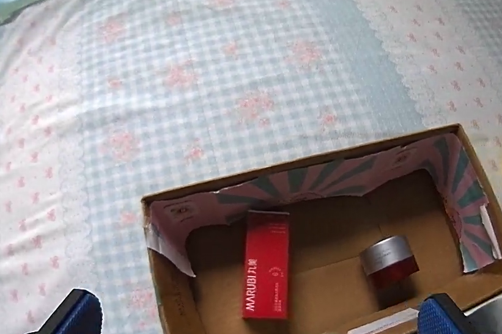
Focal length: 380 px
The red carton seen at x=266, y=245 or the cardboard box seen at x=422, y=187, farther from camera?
The cardboard box
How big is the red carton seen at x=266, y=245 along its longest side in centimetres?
~10.3 cm
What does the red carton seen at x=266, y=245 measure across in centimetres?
~4.1 cm
